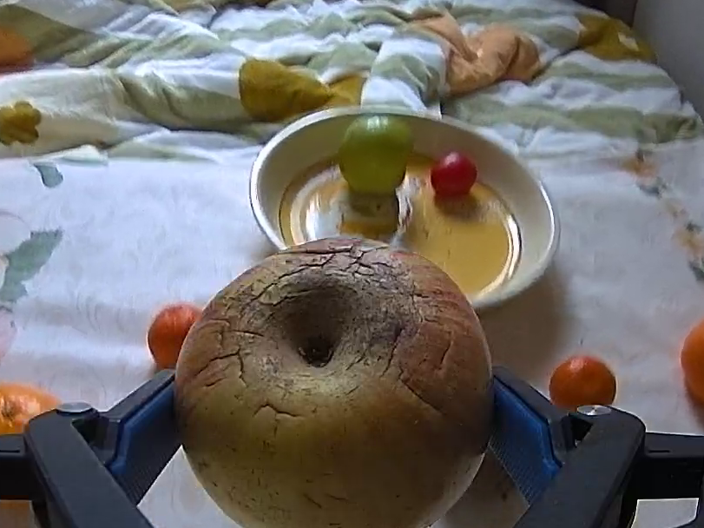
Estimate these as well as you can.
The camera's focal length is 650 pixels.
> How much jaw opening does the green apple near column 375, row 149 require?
1.9 inches
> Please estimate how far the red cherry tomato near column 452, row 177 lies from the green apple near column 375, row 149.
2.4 inches
